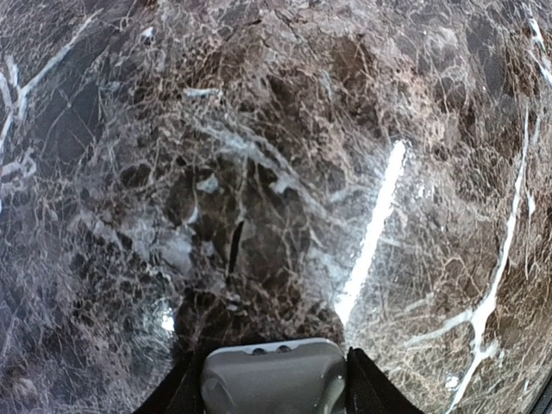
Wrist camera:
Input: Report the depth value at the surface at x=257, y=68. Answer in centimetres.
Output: Roughly 9.1 cm
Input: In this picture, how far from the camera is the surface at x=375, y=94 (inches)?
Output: Roughly 3.7 in
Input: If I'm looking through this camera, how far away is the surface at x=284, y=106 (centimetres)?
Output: Roughly 9.2 cm
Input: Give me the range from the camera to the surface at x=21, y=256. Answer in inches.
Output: Roughly 3.4 in
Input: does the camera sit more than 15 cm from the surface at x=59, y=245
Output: No
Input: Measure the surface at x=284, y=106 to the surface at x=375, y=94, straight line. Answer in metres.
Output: Roughly 0.033 m
